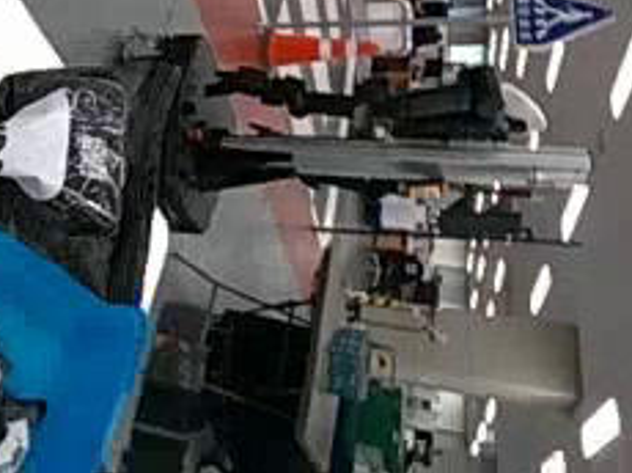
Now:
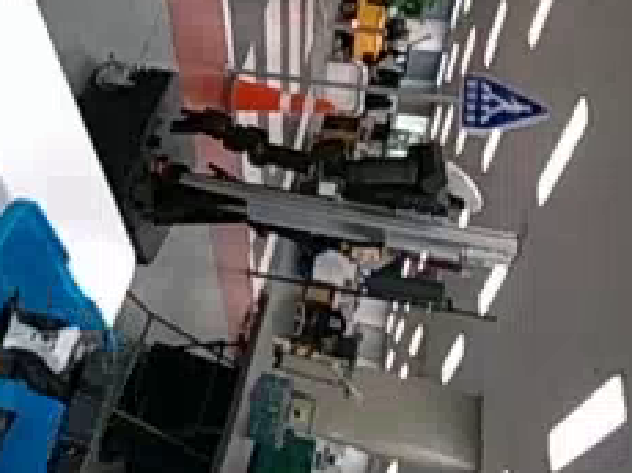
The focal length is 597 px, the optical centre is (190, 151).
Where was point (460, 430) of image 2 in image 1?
[556, 360]
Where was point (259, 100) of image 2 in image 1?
[298, 51]
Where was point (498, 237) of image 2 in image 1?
[568, 155]
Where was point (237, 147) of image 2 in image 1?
[275, 100]
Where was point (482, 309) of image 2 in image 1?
[565, 235]
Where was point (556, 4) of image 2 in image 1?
out of view
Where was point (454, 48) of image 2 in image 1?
out of view
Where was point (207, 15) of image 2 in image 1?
out of view
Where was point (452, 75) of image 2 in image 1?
out of view
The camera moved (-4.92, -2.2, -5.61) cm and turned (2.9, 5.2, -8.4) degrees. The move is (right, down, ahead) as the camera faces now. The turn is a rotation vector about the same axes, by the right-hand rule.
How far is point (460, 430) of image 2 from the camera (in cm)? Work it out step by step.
In image 1: (556, 360)
Lens distortion: small
With the camera's turn undone = (556, 360) rotated by (-2.9, -5.2, 8.4) degrees = (457, 430)
Parallax in x = 457 - 460 = -3 px, too small to triangulate
Depth by eye ≈ 650.2 cm
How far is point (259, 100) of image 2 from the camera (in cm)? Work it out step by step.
In image 1: (298, 51)
Lens distortion: small
With the camera's turn undone = (298, 51) rotated by (-2.9, -5.2, 8.4) degrees = (253, 95)
Parallax in x = 253 - 259 = -6 px, too small to triangulate
Depth by eye ≈ 413.9 cm
